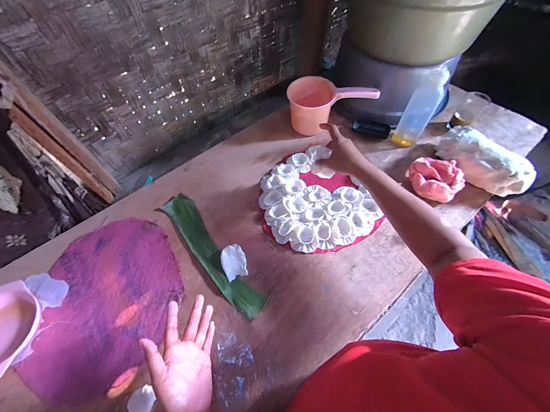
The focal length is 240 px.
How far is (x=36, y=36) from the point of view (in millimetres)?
492

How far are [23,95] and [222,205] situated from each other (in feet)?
1.48

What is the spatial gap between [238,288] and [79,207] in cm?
46.0

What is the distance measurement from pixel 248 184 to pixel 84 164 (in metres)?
0.43

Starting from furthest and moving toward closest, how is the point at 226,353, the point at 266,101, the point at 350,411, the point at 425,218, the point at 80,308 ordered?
the point at 266,101
the point at 80,308
the point at 226,353
the point at 425,218
the point at 350,411

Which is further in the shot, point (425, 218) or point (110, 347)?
point (110, 347)

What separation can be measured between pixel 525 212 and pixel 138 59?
2.13m

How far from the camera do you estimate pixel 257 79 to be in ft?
3.05

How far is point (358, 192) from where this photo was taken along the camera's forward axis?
2.097ft

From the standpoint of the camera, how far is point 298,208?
2.069 feet

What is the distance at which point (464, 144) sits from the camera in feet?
1.96

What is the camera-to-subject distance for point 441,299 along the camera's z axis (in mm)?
343

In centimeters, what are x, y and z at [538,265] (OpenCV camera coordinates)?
(154.7, 35.0, 142.9)

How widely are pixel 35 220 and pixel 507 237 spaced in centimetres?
217.2

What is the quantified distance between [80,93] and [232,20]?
0.47 m

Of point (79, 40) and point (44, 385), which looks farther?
point (79, 40)

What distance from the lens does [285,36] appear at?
2.916ft

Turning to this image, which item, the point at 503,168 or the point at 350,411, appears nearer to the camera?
the point at 350,411

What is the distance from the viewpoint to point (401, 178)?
688 millimetres

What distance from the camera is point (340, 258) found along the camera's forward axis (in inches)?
22.19

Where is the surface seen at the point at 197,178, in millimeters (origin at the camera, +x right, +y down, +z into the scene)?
(-219, -77, 689)

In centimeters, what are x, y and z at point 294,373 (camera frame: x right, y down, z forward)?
(3.6, 31.3, 45.5)

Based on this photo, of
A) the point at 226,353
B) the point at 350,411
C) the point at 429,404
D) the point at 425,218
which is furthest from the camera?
the point at 226,353
